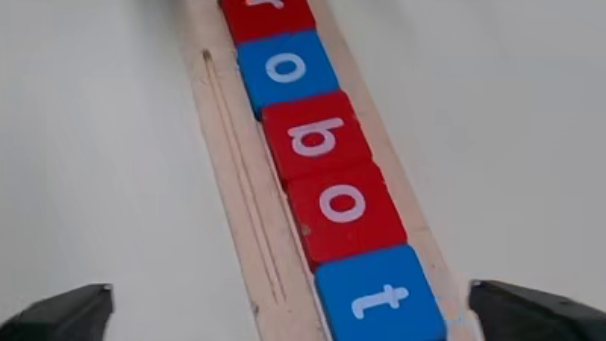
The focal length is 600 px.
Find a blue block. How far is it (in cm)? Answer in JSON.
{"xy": [384, 315], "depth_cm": 15.4}
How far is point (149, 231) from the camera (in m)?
0.181
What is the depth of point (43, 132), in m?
0.199
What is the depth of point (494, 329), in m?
0.098
